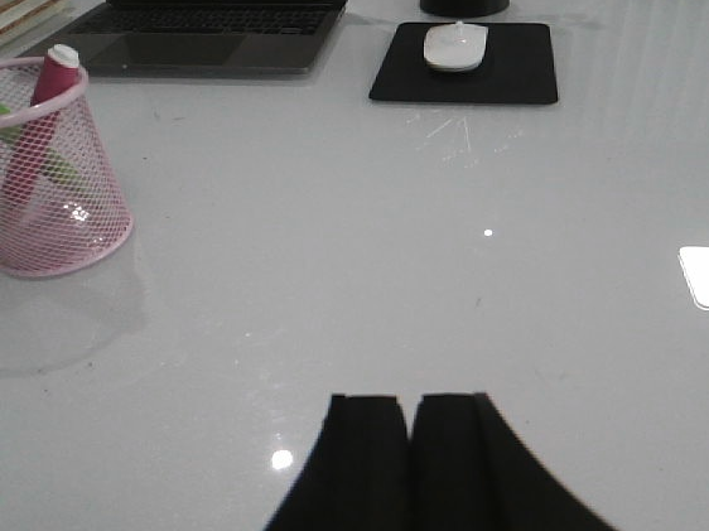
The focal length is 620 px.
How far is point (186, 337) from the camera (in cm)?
32.6
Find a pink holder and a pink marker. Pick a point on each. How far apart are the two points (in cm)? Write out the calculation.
Pink holder: at (56, 201), depth ≈ 34.6 cm
Pink marker: at (56, 78), depth ≈ 32.5 cm
Offset in the image plane ≈ 6.2 cm
Depth offset = 34.6 - 32.5 = 2.1 cm
Distance = √(offset in the image plane² + depth offset²) = √(6.2² + 2.1²) = 6.5 cm
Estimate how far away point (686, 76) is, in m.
0.570
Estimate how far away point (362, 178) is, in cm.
44.5
